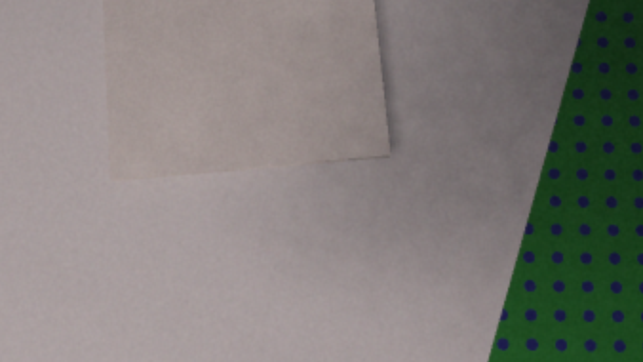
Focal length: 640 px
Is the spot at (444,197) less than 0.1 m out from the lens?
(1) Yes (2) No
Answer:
(2)
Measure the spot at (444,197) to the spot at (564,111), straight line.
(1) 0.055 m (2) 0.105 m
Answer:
(1)
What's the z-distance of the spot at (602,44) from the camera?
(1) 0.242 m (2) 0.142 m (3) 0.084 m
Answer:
(1)
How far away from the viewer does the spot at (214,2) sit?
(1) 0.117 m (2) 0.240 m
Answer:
(2)
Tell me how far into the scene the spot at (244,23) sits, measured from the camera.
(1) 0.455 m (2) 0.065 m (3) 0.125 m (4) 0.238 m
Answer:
(4)
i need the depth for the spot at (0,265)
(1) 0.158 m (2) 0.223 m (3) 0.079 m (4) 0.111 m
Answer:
(2)
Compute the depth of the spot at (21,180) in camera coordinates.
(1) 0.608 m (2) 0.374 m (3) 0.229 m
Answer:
(3)
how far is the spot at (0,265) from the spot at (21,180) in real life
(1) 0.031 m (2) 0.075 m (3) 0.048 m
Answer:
(1)
